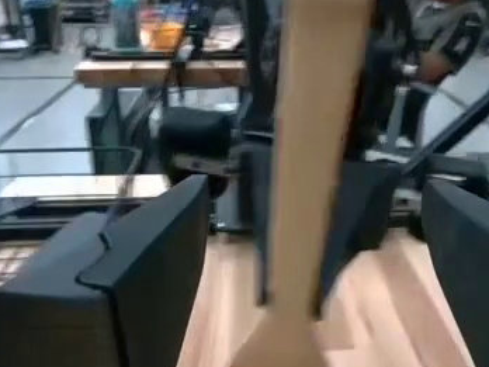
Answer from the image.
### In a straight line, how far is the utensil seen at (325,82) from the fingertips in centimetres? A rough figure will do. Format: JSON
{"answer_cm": 5}

